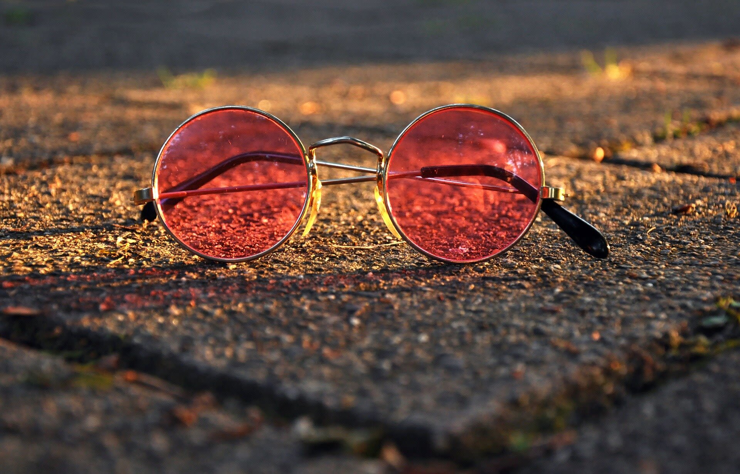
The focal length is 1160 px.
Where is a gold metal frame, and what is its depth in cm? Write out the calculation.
Position in the image: (375, 174)
Endpoints: (135, 192), (562, 189)
Size in pixels = sqrt((562 - 135)**2 + (192 - 189)**2) = 427 px
Real size ~ 13.4 cm
Distance = focal length * real size / size in pixels = 1160 * 13.4 / 427 = 36.4 cm
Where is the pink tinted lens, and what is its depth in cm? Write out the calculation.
Position in the image: (464, 184)
Endpoints: (393, 217), (533, 150)
Size in pixels = sqrt((533 - 393)**2 + (217 - 150)**2) = 155 px
Real size ~ 5.0 cm
Distance = focal length * real size / size in pixels = 1160 * 5.0 / 155 = 37.4 cm
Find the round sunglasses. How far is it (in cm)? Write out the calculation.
Position in the image: (415, 185)
Endpoints: (141, 189), (563, 193)
Size in pixels = sqrt((563 - 141)**2 + (193 - 189)**2) = 422 px
Real size ~ 13.4 cm
Distance = focal length * real size / size in pixels = 1160 * 13.4 / 422 = 36.8 cm
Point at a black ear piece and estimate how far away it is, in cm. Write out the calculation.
Position in the image: (577, 229)
Endpoints: (542, 200), (608, 254)
Size in pixels = sqrt((608 - 542)**2 + (254 - 200)**2) = 85 px
Real size ~ 2.6 cm
Distance = focal length * real size / size in pixels = 1160 * 2.6 / 85 = 35.5 cm
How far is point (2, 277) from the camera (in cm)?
33.9
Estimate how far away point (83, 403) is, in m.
0.28
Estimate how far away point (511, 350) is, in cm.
30.0
